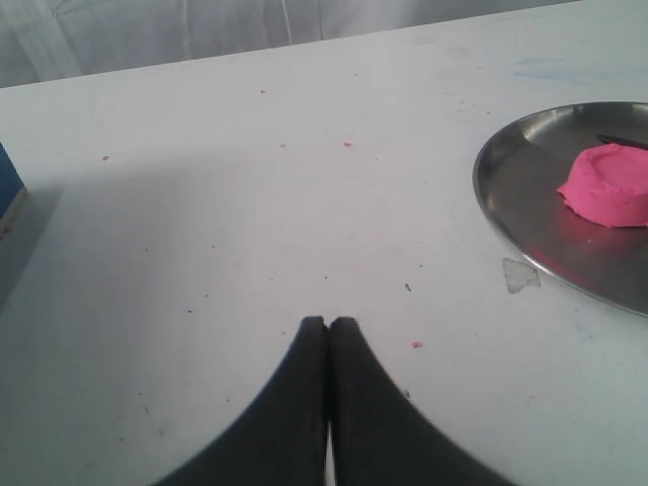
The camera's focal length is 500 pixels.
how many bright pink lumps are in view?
Just one
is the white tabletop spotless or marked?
It's marked with small specks and stains.
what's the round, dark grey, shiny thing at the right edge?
It's a shallow metal plate or dish, partly out of frame.
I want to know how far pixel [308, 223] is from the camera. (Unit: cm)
about 38.8 centimeters
